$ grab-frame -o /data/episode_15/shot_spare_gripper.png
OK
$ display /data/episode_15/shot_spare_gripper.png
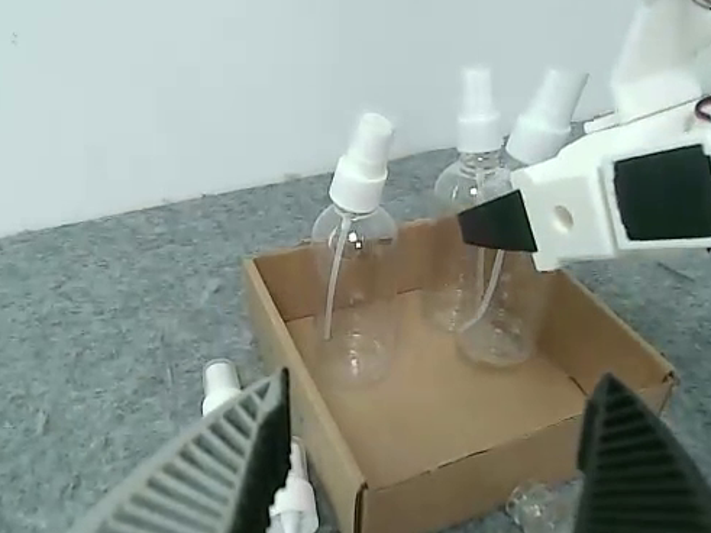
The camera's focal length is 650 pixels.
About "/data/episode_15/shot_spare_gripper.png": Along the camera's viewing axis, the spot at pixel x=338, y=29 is 22 in out.
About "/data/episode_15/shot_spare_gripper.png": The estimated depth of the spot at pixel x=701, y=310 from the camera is 19 in.
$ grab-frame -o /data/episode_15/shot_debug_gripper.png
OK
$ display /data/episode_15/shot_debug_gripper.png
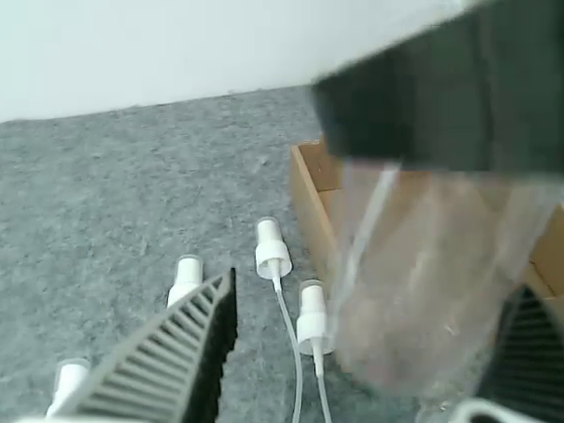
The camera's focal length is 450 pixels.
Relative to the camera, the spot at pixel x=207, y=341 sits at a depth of 4 in.
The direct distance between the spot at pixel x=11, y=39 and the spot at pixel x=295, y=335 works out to 15 in.
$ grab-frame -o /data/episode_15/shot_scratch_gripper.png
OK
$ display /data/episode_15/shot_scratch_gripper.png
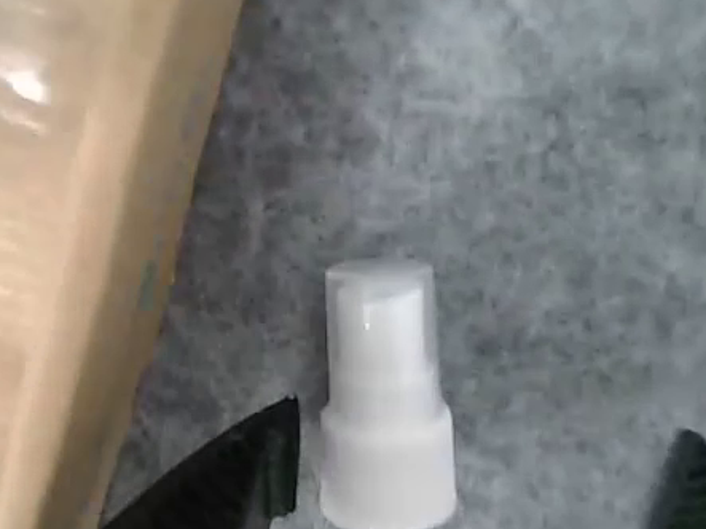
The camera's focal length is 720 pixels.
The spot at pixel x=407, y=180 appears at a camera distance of 5 in.
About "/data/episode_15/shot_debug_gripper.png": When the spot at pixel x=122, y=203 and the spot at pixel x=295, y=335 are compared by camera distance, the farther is the spot at pixel x=122, y=203.
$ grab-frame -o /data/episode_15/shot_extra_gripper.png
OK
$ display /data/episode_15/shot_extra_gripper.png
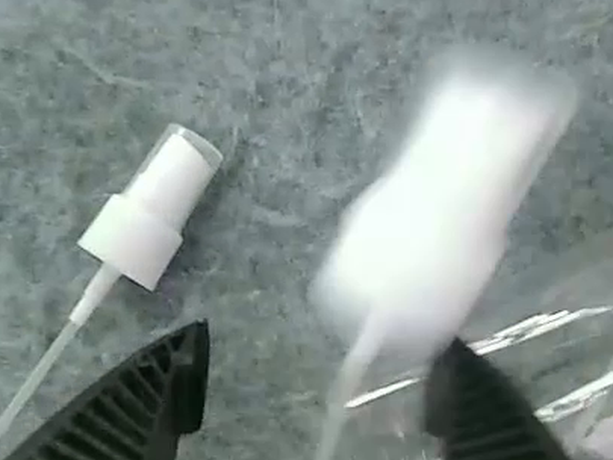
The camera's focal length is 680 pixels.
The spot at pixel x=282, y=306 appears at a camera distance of 7 in.
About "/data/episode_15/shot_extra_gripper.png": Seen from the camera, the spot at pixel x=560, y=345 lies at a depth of 7 in.
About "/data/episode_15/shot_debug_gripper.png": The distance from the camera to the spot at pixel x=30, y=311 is 11 in.
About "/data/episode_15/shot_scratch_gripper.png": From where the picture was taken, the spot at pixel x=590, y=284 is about 5 in away.
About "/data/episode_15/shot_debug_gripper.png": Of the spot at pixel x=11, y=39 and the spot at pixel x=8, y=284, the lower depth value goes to the spot at pixel x=8, y=284.
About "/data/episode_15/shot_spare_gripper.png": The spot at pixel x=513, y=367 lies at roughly 16 in from the camera.
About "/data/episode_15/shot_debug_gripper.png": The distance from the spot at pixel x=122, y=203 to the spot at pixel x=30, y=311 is 4 in.
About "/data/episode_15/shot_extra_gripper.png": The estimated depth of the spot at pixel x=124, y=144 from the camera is 8 in.
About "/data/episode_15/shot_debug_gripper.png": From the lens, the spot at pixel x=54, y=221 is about 13 in away.
